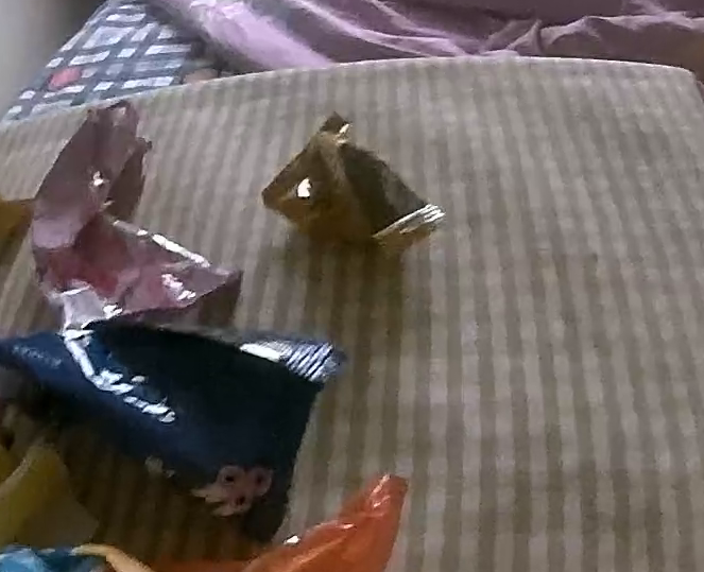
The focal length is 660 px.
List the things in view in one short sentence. Several crumpled wrappers in pink, gold, dark blue and orange lie on a striped fabric surface, with purple cloth and a patterned fabric behind.
Report the depth value at the striped mat at [579, 403]. [metres] 0.195 m
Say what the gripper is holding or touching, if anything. Nothing that can be seen.
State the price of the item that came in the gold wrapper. Can't tell from the photo.
